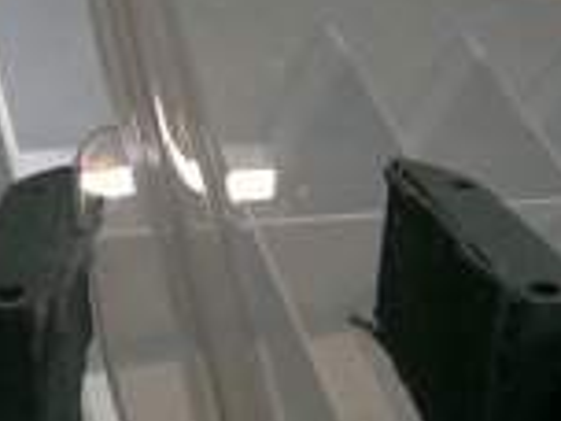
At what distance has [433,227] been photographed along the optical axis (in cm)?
9.5

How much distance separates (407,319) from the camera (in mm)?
101

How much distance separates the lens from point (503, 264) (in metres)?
0.082

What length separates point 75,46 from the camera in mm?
222

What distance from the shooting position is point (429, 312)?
95mm

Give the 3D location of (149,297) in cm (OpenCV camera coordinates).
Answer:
(-1.5, 1.0, 9.1)

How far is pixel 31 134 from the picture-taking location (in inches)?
9.35

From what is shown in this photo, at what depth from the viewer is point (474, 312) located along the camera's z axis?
8.4cm

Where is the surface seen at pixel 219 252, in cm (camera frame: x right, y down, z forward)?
(-0.7, 0.5, 8.7)

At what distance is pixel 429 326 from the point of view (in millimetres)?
95

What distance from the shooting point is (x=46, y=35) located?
211mm
